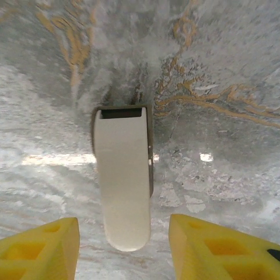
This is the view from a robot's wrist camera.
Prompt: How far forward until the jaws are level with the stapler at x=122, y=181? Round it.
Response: Still 1 cm.

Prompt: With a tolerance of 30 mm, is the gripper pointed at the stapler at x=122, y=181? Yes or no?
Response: Yes

